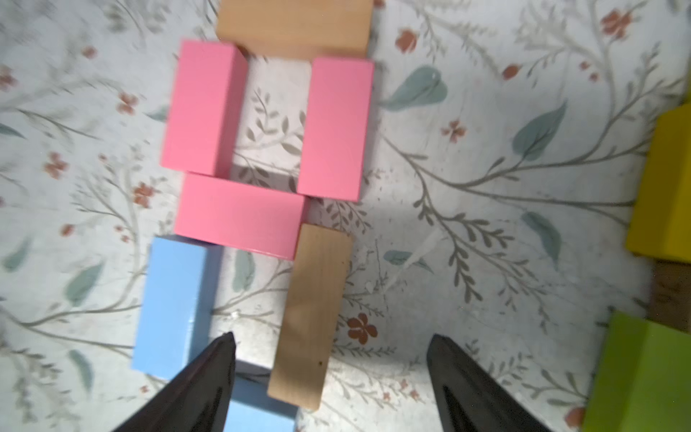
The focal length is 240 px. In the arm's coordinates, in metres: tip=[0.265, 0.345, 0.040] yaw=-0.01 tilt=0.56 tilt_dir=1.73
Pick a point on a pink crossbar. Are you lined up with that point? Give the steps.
Pink crossbar: at (212, 66)
Where the gripper would land: (339, 338)
Error right in the image: about -0.062 m
Error up in the image: about 0.117 m
Image right, in the arm's axes = (cos(yaw), sin(yaw)) = (cos(-0.01), sin(-0.01)) = (1.000, -0.010)
Image up, in the arm's axes = (-sin(yaw), cos(yaw)) = (0.010, 1.000)
Move = error right * image right + error up * image up = -0.062 * (1.000, -0.010) + 0.117 * (0.010, 1.000) = (-0.061, 0.118) m
Goal = tip + move = (0.265, 0.345) + (-0.061, 0.118) = (0.204, 0.463) m
Length of the move = sqrt((-0.061)^2 + 0.118^2) = 0.133 m
Lined up (within 0.02 m)? 0.133 >= 0.02, so no
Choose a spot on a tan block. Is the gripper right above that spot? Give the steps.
Tan block: at (325, 246)
Where the gripper would land: (339, 338)
Error right in the image: about -0.006 m
Error up in the image: about 0.037 m
Image right, in the arm's axes = (cos(yaw), sin(yaw)) = (cos(-0.01), sin(-0.01)) = (1.000, -0.010)
Image up, in the arm's axes = (-sin(yaw), cos(yaw)) = (0.010, 1.000)
Move = error right * image right + error up * image up = -0.006 * (1.000, -0.010) + 0.037 * (0.010, 1.000) = (-0.006, 0.037) m
Goal = tip + move = (0.265, 0.345) + (-0.006, 0.037) = (0.259, 0.382) m
Length of the move = sqrt((-0.006)^2 + 0.037^2) = 0.037 m
Lined up (within 0.02 m)? 0.037 >= 0.02, so no
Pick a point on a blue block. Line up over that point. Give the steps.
Blue block: at (183, 270)
Where the gripper would land: (339, 338)
Error right in the image: about -0.074 m
Error up in the image: about 0.025 m
Image right, in the arm's axes = (cos(yaw), sin(yaw)) = (cos(-0.01), sin(-0.01)) = (1.000, -0.010)
Image up, in the arm's axes = (-sin(yaw), cos(yaw)) = (0.010, 1.000)
Move = error right * image right + error up * image up = -0.074 * (1.000, -0.010) + 0.025 * (0.010, 1.000) = (-0.074, 0.026) m
Goal = tip + move = (0.265, 0.345) + (-0.074, 0.026) = (0.191, 0.371) m
Length of the move = sqrt((-0.074)^2 + 0.026^2) = 0.078 m
Already lined up (within 0.02 m)? 0.078 >= 0.02, so no
